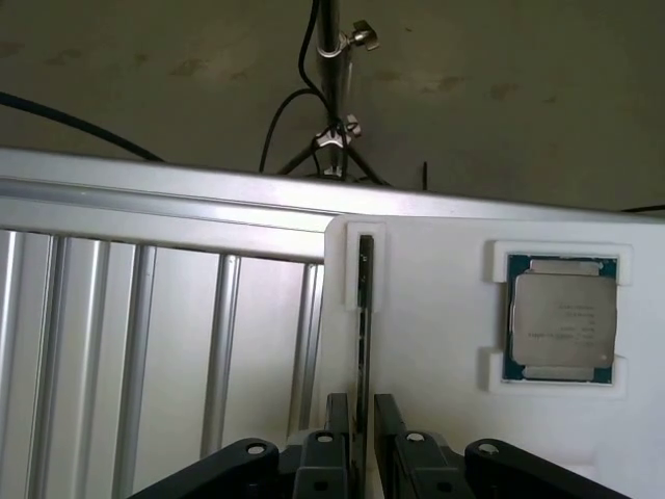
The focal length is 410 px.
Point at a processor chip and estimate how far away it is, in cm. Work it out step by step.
Pixel: (562, 298)
Edges: (558, 381), (564, 258)
Span in the image = √((564 − 558)² + (381 − 258)²) = 123 px
Actual span ≈ 5.1 cm
Distance = focal length × actual span / span in the image = 410 × 5.1 / 123 = 17.0 cm
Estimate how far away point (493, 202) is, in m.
0.187
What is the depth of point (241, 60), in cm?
105.6
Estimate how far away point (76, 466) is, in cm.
18.9
